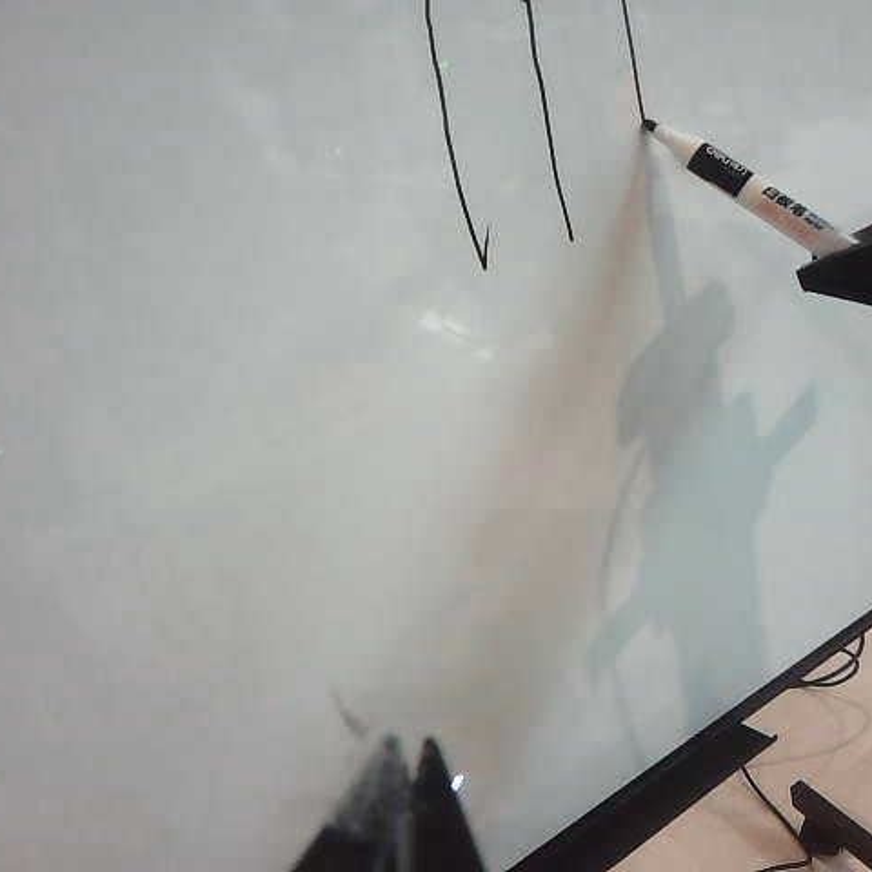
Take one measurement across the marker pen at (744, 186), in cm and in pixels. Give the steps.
Physical size ≈ 11.2 cm
Edges: (645, 120), (840, 250)
Size in the image = √((840 − 645)² + (250 − 120)²) = 234 px
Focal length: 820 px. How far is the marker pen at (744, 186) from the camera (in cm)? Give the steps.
Distance = focal length × physical size ÷ size in the image = 820 × 11.2 ÷ 234 = 39.2 cm
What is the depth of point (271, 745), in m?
0.40
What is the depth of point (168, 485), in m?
0.34
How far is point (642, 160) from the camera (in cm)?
41.0
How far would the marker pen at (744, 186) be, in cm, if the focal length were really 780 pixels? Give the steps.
Distance = focal length × physical size ÷ size in the image = 780 × 11.2 ÷ 234 = 37.3 cm
